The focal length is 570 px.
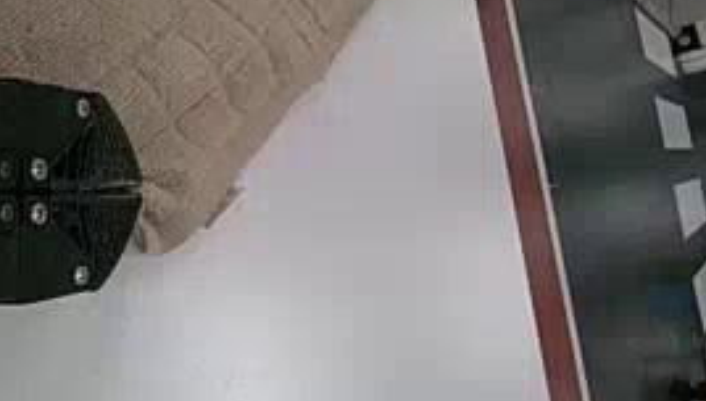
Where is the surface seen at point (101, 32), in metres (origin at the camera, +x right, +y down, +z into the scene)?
(-0.100, -0.066, 0.221)

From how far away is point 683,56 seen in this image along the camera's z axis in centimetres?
786.1

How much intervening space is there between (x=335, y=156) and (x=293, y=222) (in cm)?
5.1

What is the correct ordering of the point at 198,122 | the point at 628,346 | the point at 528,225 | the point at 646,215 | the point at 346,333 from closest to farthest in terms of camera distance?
the point at 198,122 < the point at 346,333 < the point at 528,225 < the point at 628,346 < the point at 646,215

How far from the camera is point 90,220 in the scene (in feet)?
0.582

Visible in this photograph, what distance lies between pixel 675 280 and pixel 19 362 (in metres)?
5.770

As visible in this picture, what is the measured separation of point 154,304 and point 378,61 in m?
0.213

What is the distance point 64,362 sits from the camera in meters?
0.189

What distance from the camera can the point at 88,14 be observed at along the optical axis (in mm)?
217

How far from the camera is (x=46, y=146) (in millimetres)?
161

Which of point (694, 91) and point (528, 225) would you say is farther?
point (694, 91)

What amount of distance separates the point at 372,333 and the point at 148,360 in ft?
0.451

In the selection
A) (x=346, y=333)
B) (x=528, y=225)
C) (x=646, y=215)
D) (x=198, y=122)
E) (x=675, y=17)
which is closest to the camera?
(x=198, y=122)

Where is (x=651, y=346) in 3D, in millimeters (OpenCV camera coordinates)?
(2084, 1022, 4090)

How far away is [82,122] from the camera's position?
6.89 inches

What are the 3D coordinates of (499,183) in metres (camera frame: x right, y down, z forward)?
(0.117, -0.014, 0.466)

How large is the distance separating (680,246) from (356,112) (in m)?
6.070

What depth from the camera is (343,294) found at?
0.995ft

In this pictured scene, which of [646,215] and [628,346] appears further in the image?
[646,215]

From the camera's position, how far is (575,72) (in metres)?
3.800

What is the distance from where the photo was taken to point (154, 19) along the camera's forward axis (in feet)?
0.783

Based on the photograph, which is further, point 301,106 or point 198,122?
point 301,106

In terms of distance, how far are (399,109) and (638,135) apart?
520.4 centimetres
